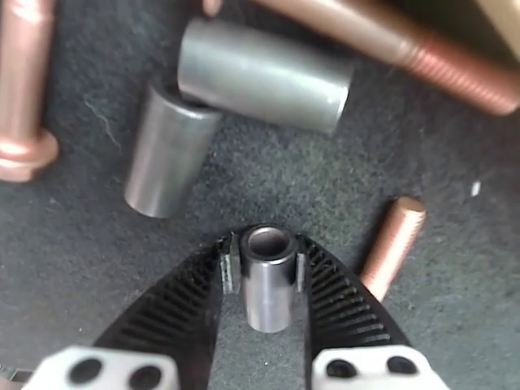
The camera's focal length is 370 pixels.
Query: For my lab report, what is the width of the small grey sleeve at pixel (264,280)? Answer in cm. Number only.
Result: 1.7
